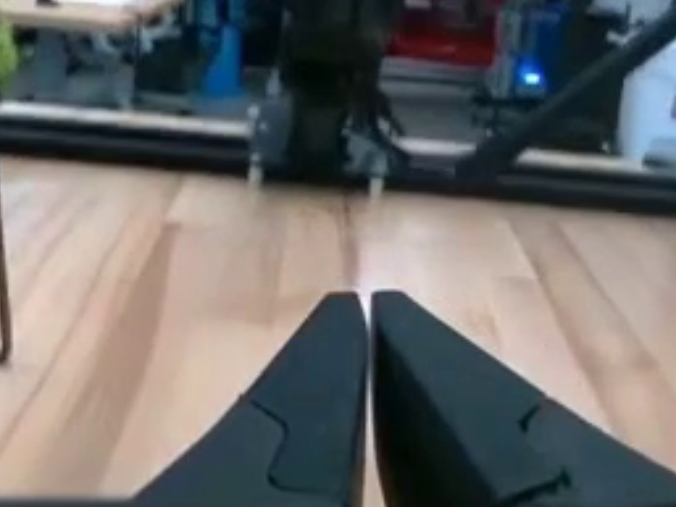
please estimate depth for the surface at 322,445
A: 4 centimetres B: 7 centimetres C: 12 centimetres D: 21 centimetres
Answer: B
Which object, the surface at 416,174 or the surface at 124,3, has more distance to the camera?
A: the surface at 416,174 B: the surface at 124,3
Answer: B
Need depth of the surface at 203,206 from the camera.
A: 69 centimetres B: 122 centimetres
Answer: A
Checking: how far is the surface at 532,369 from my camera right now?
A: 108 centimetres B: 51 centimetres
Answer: B
